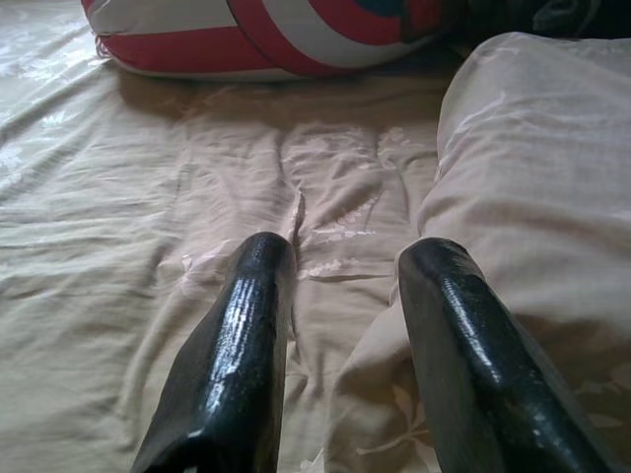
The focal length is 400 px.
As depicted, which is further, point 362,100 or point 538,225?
point 362,100

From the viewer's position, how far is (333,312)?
361mm

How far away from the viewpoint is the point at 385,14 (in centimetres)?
59.9

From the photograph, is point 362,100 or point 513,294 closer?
point 513,294

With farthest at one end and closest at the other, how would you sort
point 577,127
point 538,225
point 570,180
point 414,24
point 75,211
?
point 414,24
point 75,211
point 577,127
point 570,180
point 538,225

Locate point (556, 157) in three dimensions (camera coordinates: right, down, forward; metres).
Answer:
(0.208, -0.071, 0.348)

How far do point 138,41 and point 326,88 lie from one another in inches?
12.22

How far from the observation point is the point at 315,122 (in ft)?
1.988

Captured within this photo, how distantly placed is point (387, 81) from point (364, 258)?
1.312 feet

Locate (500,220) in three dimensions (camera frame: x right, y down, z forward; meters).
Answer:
(0.127, -0.012, 0.282)

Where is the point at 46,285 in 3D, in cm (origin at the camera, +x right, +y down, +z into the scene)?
(-26.2, 4.6, 36.8)

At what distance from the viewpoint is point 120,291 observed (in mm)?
366

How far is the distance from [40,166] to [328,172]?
14.95 inches

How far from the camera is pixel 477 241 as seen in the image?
0.274 meters

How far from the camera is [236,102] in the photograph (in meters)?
0.642

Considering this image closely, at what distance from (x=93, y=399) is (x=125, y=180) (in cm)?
28.9

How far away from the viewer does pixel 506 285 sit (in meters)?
0.238

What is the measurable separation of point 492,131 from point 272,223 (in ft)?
0.817

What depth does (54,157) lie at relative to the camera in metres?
0.525

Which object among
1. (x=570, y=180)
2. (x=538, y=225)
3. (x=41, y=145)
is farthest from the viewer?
(x=41, y=145)

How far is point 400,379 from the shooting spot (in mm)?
252

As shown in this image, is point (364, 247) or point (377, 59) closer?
point (364, 247)

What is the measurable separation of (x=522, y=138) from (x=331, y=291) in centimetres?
23.4
